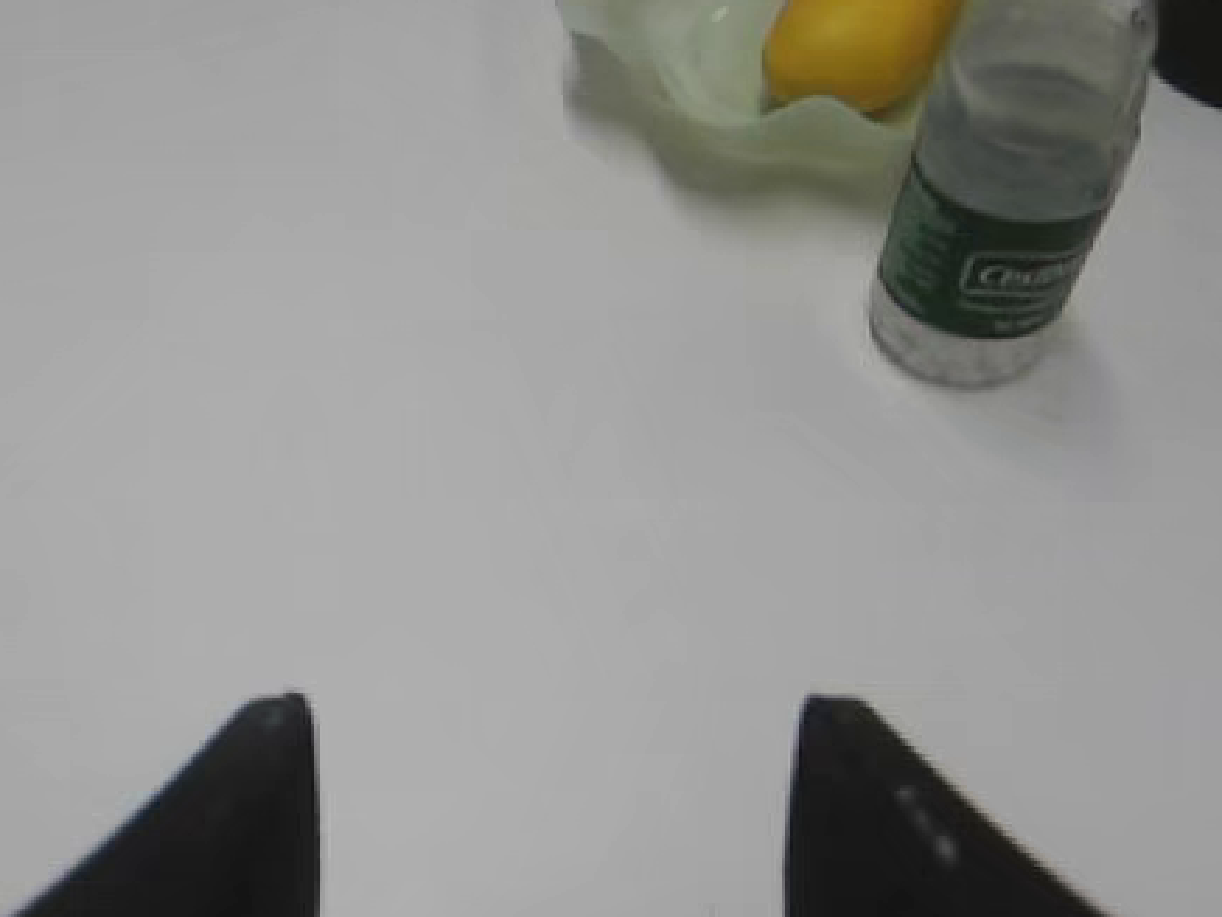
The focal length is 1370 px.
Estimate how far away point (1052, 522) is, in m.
0.423
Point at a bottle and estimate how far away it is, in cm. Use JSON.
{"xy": [1032, 119], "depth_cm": 37.7}
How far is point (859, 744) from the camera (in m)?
0.106
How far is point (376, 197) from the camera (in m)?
0.508
